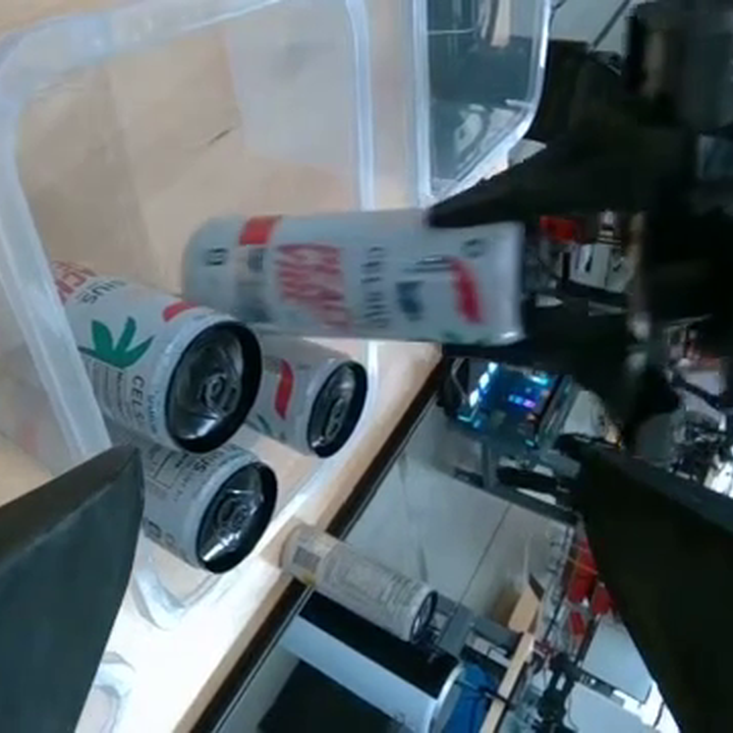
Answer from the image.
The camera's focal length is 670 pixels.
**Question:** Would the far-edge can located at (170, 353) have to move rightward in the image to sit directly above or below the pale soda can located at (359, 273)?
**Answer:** yes

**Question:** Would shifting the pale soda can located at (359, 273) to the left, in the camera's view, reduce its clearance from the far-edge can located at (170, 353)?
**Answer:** yes

